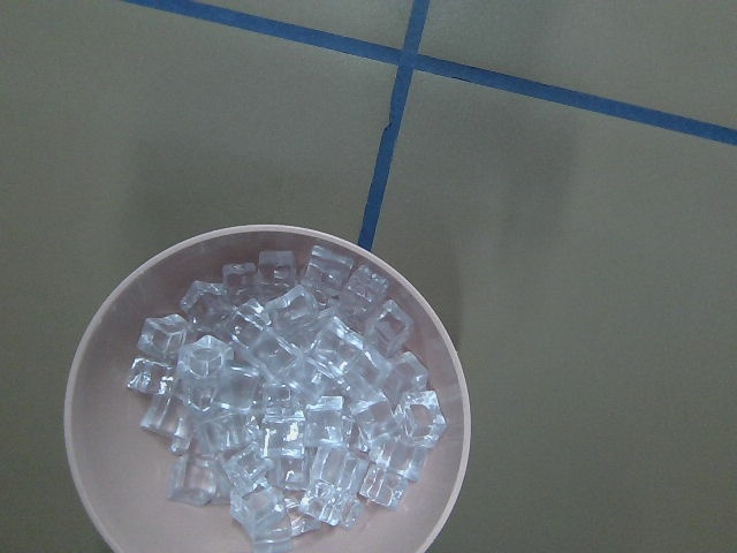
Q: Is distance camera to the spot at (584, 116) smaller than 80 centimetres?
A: yes
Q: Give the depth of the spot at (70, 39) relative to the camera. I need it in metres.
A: about 0.35 metres
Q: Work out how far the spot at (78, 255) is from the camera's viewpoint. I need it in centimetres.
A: about 35 centimetres
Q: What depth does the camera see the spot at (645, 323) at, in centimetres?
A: about 36 centimetres
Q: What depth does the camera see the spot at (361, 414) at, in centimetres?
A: about 30 centimetres
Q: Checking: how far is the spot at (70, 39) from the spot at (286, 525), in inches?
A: about 13 inches
